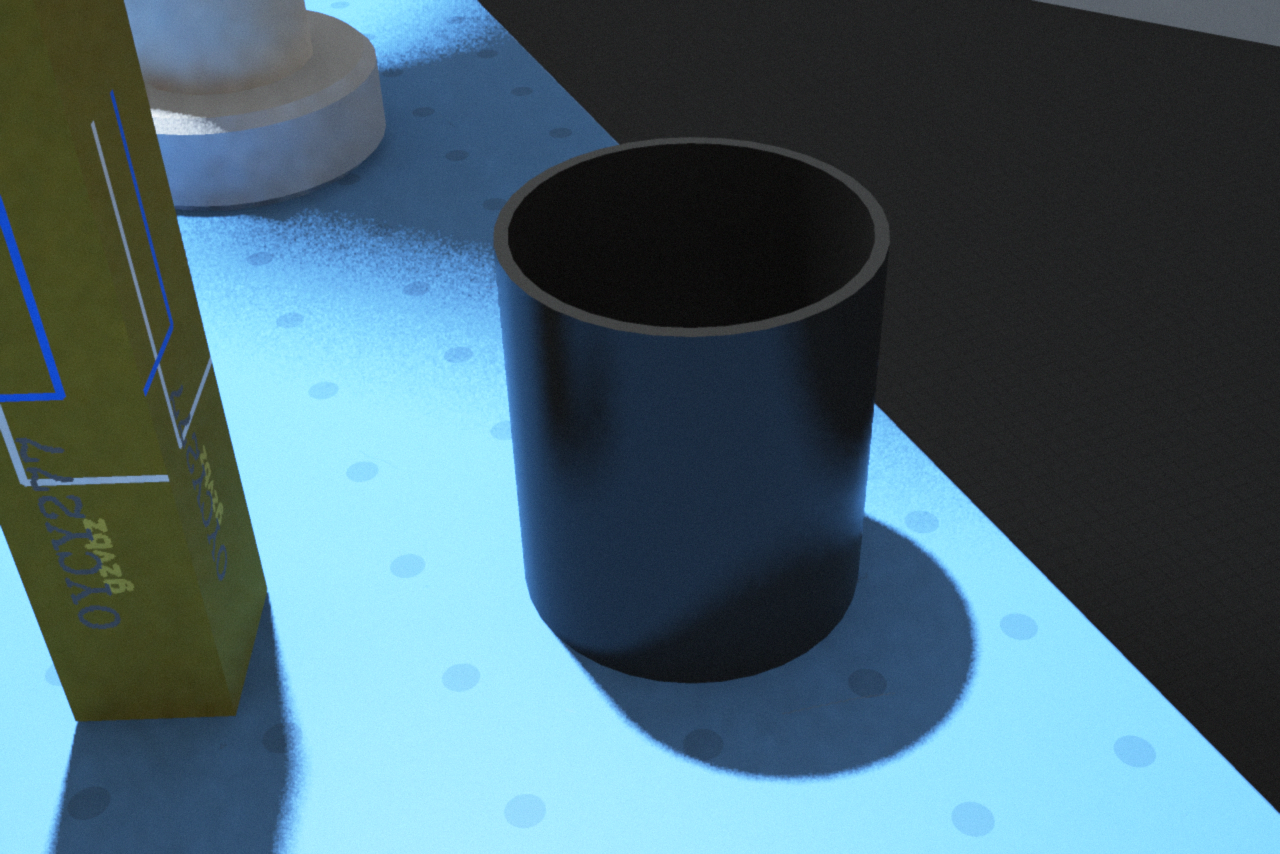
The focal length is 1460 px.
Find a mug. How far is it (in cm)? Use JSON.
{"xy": [691, 432], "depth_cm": 28.6}
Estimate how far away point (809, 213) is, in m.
0.333
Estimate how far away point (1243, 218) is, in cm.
208.1
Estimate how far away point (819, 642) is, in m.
0.339
